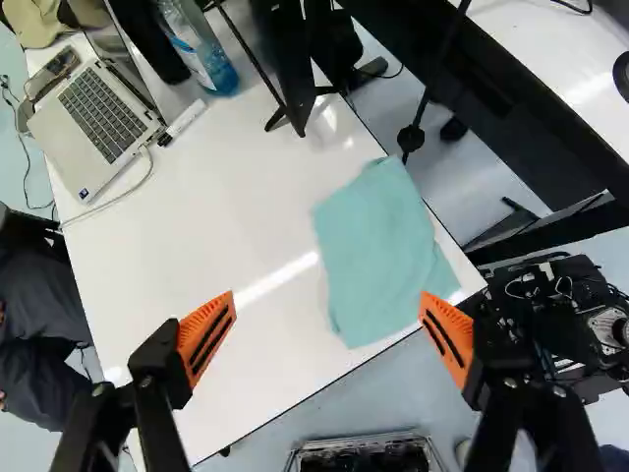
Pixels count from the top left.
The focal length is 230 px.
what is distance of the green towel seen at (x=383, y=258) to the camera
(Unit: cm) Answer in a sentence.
The green towel seen at (x=383, y=258) appears at a camera distance of 33.0 cm.

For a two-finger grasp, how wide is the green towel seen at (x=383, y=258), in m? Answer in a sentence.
For the green towel seen at (x=383, y=258), the width is 0.166 m.

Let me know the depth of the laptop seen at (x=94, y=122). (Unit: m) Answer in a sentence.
In camera coordinates, the laptop seen at (x=94, y=122) has a depth of 0.471 m.

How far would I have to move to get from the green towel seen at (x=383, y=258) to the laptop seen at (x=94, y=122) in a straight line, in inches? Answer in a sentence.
The vector from the green towel seen at (x=383, y=258) to the laptop seen at (x=94, y=122) has a length of 25.0 in.

